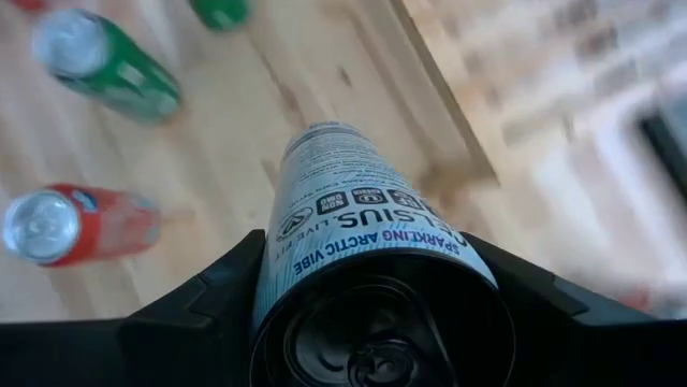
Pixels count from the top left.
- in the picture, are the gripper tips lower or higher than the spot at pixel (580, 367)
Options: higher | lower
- higher
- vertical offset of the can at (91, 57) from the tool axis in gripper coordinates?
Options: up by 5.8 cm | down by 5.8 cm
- up by 5.8 cm
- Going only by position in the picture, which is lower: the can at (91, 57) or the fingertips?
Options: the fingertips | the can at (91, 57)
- the fingertips
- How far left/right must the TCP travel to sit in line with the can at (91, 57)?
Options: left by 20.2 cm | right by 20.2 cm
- left by 20.2 cm
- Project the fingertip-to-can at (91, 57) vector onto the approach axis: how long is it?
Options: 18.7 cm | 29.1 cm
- 18.7 cm
